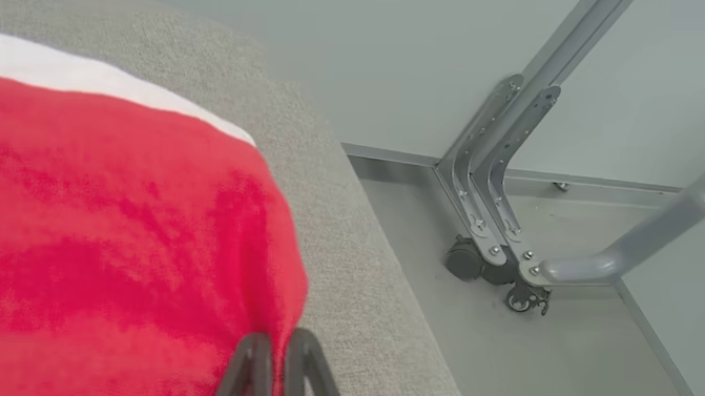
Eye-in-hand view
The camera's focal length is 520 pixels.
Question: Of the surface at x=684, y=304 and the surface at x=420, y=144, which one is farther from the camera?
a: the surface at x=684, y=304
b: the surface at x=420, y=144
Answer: b

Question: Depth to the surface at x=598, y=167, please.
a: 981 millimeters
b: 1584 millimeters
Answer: a

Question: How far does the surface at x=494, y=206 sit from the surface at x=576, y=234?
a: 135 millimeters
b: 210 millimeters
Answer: b

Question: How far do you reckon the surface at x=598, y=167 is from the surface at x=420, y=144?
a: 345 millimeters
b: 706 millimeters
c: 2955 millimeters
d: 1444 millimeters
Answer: a

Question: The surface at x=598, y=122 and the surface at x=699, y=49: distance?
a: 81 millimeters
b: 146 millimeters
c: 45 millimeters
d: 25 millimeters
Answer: b

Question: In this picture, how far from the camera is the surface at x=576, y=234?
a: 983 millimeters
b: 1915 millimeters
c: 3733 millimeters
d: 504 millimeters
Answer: a

